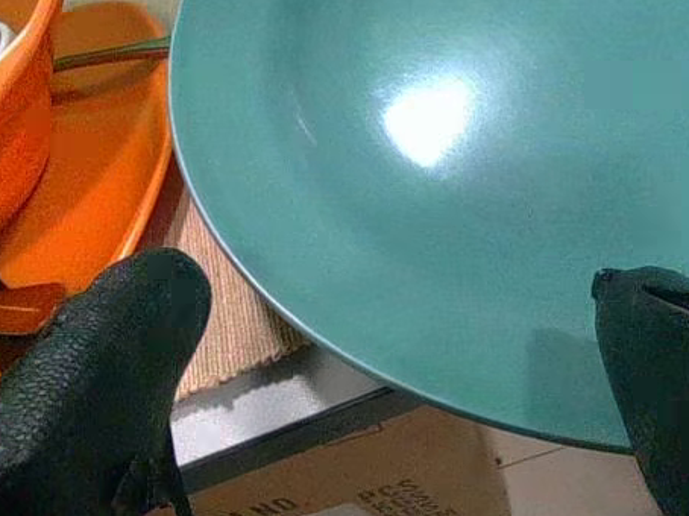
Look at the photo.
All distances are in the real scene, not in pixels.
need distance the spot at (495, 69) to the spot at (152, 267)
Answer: ~106 millimeters
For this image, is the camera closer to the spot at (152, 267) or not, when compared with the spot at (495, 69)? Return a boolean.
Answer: true
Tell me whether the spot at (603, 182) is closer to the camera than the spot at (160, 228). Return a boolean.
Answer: true
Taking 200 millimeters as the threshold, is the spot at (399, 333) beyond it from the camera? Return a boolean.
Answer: false
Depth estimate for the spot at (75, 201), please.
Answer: About 200 millimeters from the camera.
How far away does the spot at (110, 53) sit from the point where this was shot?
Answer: Roughly 219 millimeters from the viewpoint.
